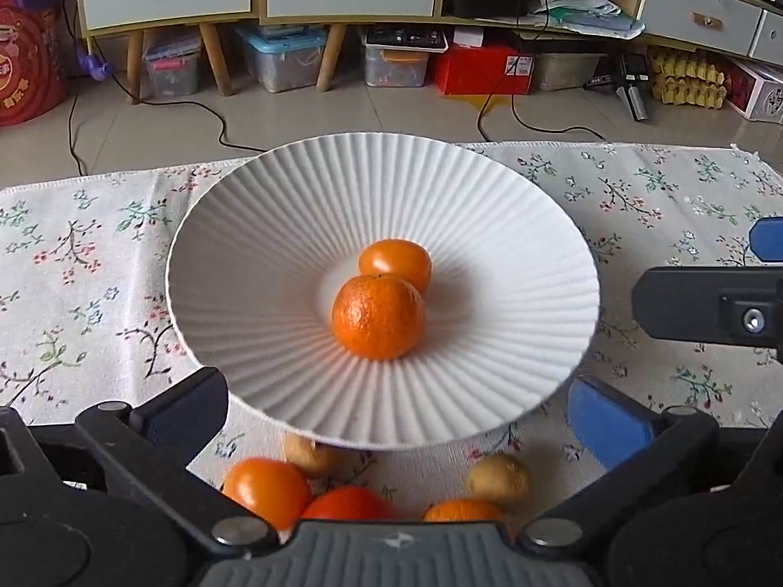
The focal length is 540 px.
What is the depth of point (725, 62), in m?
1.37
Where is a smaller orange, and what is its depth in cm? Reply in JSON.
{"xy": [395, 266], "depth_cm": 26.1}
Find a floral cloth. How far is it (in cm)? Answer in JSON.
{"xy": [21, 279], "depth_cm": 26.5}
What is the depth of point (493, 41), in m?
1.17
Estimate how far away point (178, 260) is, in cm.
23.7
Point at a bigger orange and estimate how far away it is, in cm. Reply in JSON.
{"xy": [379, 318], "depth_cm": 22.9}
